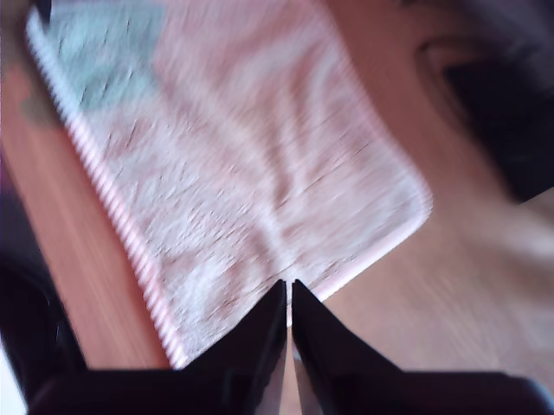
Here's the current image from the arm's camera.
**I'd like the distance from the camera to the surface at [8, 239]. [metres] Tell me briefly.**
The camera sees the surface at [8, 239] at a depth of 0.231 m.

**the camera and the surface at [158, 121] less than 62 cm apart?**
yes

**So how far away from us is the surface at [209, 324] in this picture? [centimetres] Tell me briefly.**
The surface at [209, 324] has a depth from the camera of 25.7 cm.

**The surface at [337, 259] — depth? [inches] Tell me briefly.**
The distance from the camera to the surface at [337, 259] is 12.5 in.

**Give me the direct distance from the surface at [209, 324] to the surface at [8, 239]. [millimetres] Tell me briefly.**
Going straight from the surface at [209, 324] to the surface at [8, 239] covers 130 mm.

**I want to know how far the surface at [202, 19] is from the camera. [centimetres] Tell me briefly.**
The surface at [202, 19] sits 34.6 cm from the camera.

